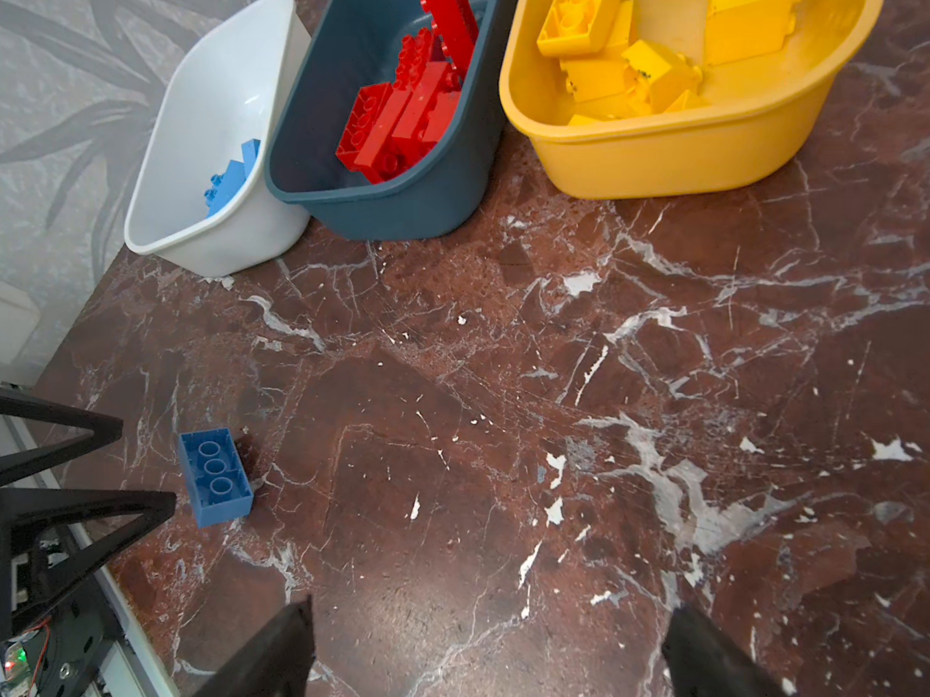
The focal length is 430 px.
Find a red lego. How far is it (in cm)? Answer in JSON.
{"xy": [370, 101], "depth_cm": 35.6}
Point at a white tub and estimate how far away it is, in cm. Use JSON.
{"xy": [231, 85], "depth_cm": 45.7}
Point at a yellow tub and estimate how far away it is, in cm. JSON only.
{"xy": [712, 148], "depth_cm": 19.4}
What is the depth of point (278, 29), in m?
0.424
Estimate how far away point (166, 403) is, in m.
0.380
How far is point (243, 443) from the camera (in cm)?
32.5
